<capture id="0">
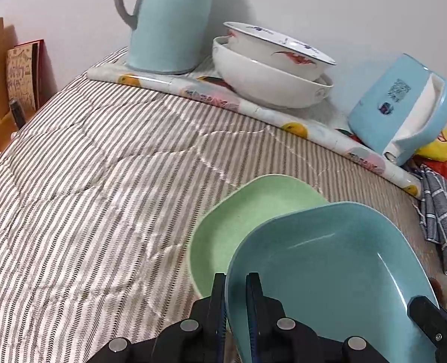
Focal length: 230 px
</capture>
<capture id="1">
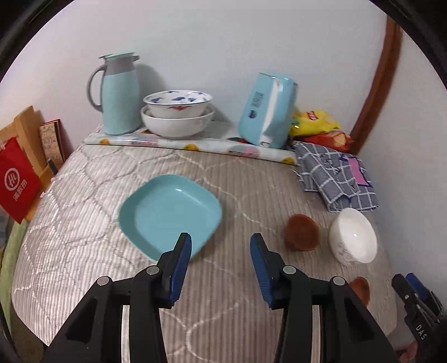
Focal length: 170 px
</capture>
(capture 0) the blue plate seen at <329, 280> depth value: 13.9 centimetres
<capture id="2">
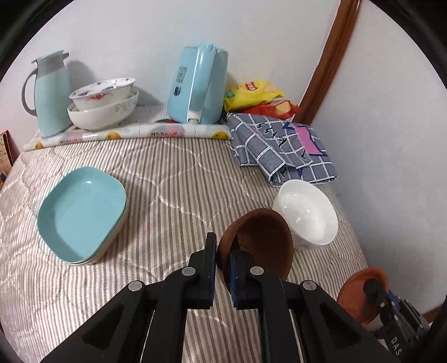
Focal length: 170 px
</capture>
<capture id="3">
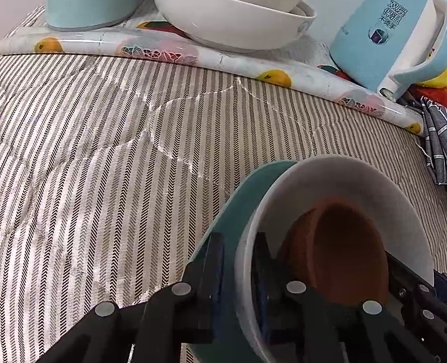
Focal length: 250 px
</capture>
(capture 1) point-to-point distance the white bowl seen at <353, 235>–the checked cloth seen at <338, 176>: 17.3 centimetres
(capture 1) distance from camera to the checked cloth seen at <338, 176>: 37.9 centimetres
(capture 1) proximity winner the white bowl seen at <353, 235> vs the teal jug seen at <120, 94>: the white bowl
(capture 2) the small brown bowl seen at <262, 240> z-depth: 13.2 centimetres
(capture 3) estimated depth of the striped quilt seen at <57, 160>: 15.5 centimetres
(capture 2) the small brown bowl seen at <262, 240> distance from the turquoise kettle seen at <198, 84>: 29.2 centimetres
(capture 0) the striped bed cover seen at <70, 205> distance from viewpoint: 18.1 centimetres
